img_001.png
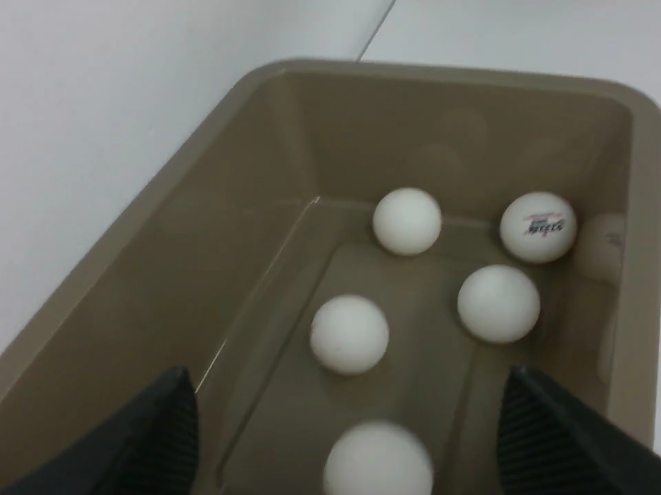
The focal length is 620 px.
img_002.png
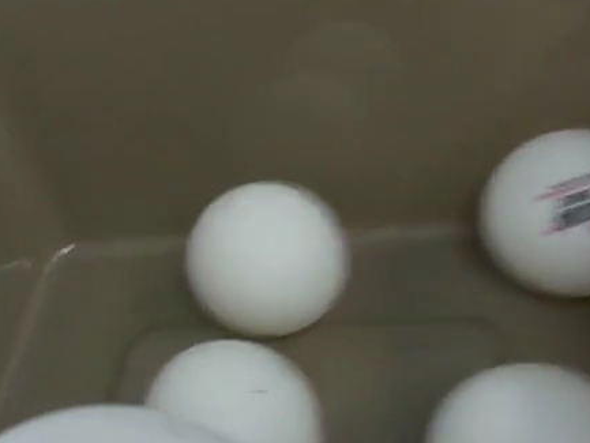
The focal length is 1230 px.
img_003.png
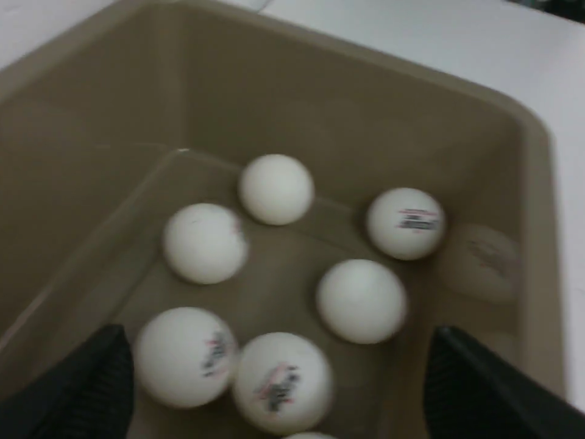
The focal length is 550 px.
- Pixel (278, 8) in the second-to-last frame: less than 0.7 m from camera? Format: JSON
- {"value": true}
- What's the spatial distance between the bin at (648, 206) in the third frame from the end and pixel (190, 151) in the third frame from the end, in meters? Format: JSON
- {"value_m": 0.206}
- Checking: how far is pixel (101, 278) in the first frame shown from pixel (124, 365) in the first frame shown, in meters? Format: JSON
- {"value_m": 0.043}
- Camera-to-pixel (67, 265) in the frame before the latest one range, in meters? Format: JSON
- {"value_m": 0.365}
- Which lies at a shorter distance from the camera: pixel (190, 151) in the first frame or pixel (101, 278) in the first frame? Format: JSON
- {"value": "pixel (101, 278) in the first frame"}
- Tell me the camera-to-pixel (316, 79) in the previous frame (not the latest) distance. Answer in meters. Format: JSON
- {"value_m": 0.326}
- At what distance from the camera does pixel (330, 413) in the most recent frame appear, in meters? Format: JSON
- {"value_m": 0.255}
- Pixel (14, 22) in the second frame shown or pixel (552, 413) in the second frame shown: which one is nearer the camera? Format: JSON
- {"value": "pixel (552, 413) in the second frame shown"}
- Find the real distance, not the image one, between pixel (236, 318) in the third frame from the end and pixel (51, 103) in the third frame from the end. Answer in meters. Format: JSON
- {"value_m": 0.167}
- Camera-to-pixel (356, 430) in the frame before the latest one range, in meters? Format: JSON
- {"value_m": 0.310}
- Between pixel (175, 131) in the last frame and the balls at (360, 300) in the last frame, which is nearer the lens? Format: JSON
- {"value": "balls at (360, 300) in the last frame"}
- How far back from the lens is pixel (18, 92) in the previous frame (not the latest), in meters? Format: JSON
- {"value_m": 0.339}
